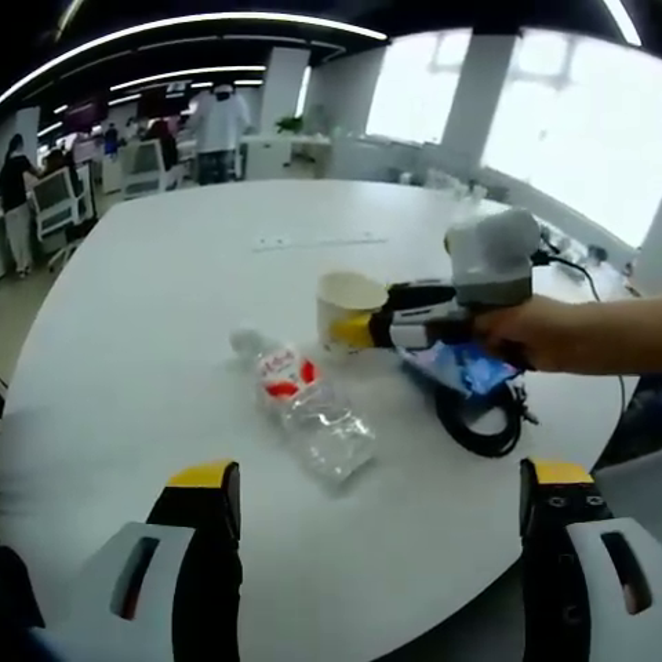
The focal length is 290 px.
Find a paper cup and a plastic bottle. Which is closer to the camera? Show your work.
Paper cup: at (346, 293), depth ≈ 29.4 cm
Plastic bottle: at (331, 440), depth ≈ 21.9 cm
Compare the depths: 21.9 < 29.4
Closer to the camera: plastic bottle
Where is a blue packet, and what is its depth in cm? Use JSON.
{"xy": [462, 368], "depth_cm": 28.4}
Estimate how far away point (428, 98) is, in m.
2.626
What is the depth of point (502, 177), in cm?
223.2
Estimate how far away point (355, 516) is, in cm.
20.2
